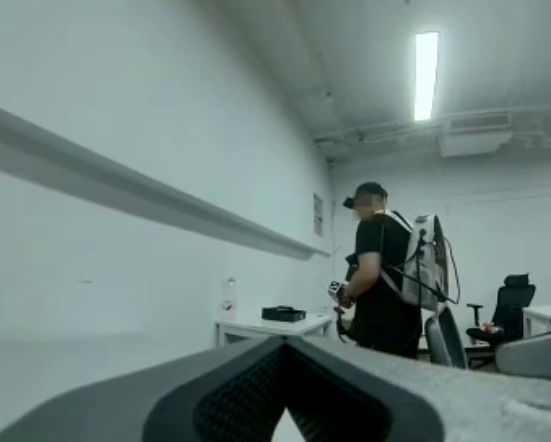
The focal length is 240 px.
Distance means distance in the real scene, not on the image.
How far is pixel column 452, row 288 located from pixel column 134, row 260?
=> About 3.56 m.
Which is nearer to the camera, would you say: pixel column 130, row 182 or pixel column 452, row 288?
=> Pixel column 130, row 182.
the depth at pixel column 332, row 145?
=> About 3.46 m.
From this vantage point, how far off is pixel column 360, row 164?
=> About 3.77 m.
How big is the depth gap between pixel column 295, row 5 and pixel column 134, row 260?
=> About 0.62 m.
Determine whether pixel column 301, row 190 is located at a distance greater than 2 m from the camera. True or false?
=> True.
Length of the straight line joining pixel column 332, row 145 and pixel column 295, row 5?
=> About 2.04 m.
